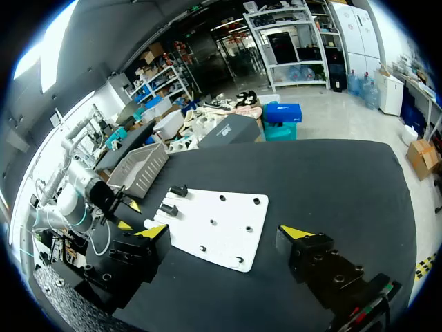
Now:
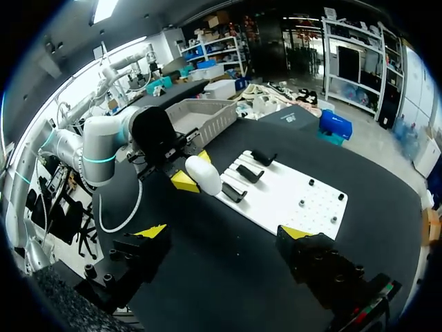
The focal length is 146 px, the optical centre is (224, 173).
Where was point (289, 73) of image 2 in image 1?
[235, 80]
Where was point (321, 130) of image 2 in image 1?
[271, 124]
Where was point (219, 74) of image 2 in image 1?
[167, 107]
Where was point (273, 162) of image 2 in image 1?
[190, 191]
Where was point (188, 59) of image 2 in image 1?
[139, 101]
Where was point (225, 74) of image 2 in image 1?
[174, 105]
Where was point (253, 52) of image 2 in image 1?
[194, 74]
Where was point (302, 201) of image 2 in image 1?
[211, 220]
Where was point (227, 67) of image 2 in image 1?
[174, 97]
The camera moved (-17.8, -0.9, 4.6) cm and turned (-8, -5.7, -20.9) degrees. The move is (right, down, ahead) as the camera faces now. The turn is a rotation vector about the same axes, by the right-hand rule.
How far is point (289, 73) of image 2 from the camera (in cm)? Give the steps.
In image 1: (235, 80)
Lens distortion: too large to triangulate
Depth by eye ≈ 328.5 cm
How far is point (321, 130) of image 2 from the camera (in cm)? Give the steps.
In image 1: (271, 124)
Lens distortion: too large to triangulate
Depth by eye ≈ 108.1 cm
